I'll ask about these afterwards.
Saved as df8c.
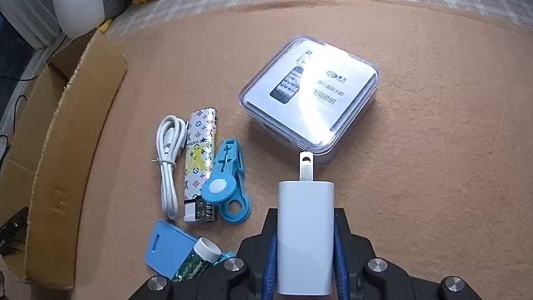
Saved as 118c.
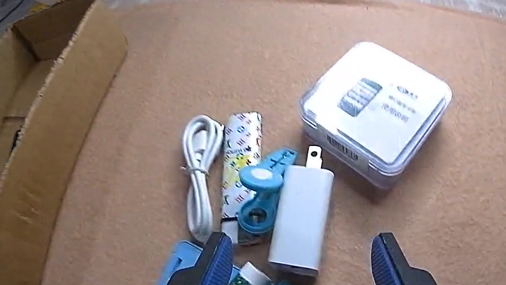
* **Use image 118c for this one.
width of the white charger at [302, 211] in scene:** 2.3 centimeters
